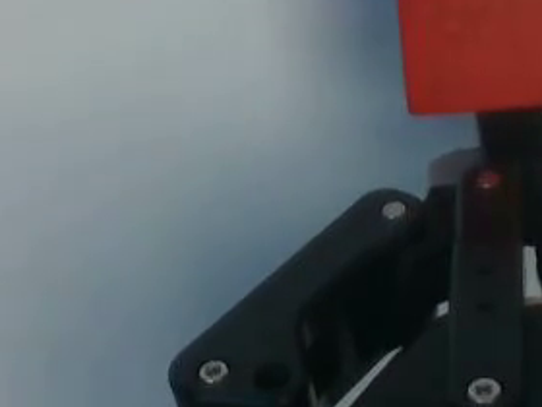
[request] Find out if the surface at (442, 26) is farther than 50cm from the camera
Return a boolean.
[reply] false
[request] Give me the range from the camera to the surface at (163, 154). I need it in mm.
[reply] 288mm
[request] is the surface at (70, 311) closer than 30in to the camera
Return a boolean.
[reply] true
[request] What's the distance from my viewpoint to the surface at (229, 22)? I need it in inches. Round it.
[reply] 11in
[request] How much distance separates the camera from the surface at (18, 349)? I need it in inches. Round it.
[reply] 12in
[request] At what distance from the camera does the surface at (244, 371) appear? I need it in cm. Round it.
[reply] 16cm
